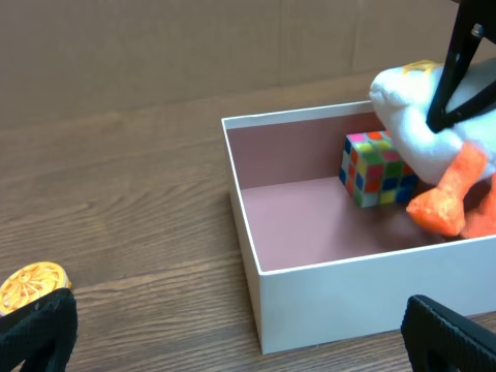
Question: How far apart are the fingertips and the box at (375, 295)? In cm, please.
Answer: 14.1 cm

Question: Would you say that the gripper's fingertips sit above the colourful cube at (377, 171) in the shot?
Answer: no

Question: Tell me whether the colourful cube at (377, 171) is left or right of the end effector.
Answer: right

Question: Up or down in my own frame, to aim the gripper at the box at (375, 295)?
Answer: down

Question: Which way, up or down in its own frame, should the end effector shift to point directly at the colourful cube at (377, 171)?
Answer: down

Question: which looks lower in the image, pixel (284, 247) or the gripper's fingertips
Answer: the gripper's fingertips

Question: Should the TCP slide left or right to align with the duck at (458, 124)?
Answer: right

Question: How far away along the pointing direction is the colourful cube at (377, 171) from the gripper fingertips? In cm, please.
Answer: 22.5 cm

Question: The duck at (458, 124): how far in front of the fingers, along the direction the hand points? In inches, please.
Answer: 5.1 in

